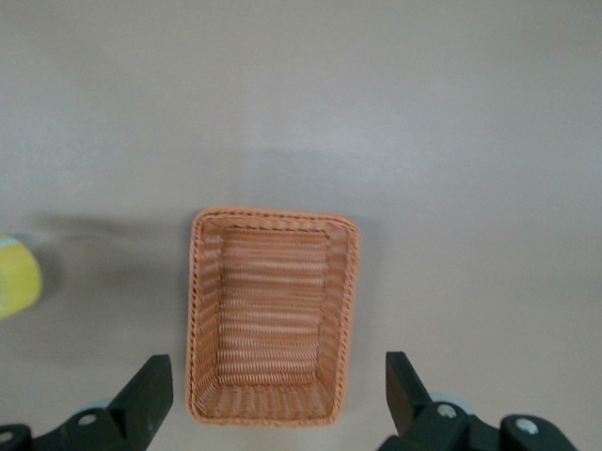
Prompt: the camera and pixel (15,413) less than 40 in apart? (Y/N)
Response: Y.

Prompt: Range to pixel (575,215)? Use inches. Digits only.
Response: 23.9

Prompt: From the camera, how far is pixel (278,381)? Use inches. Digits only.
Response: 24.5

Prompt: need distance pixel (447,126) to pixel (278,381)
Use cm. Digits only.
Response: 50.9

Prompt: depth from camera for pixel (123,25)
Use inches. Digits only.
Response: 21.3

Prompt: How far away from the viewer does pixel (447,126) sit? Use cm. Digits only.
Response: 58.0

